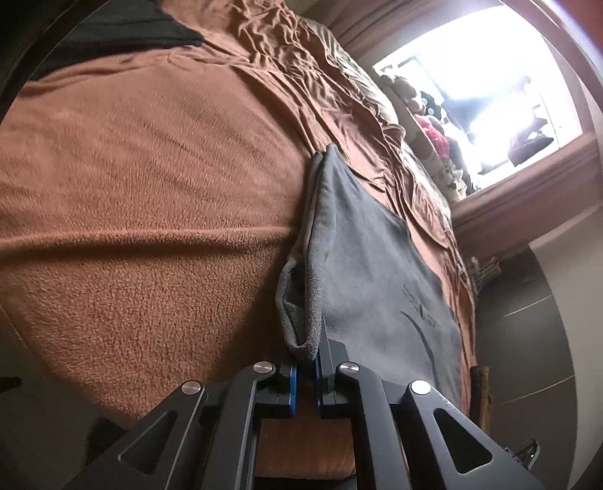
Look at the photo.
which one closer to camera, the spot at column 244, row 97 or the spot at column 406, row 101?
The spot at column 244, row 97.

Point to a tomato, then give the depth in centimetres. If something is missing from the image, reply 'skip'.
skip

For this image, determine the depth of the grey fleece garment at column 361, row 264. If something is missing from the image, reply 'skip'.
24.6 cm.

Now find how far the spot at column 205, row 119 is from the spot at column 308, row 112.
27.6 cm.

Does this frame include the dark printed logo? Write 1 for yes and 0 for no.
1

